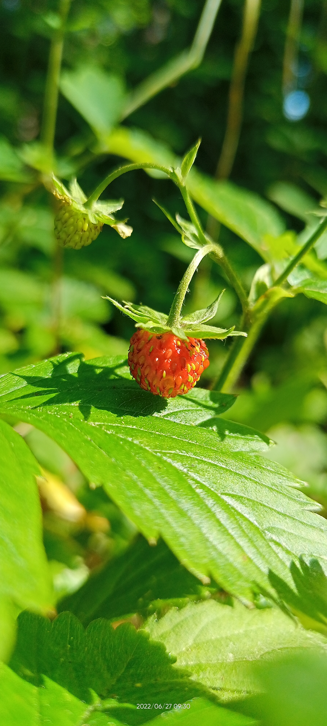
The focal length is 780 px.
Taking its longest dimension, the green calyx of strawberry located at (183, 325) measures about 21 millimetres.
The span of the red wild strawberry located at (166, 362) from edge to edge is 11 millimetres.
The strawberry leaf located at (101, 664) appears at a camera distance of 110 millimetres.
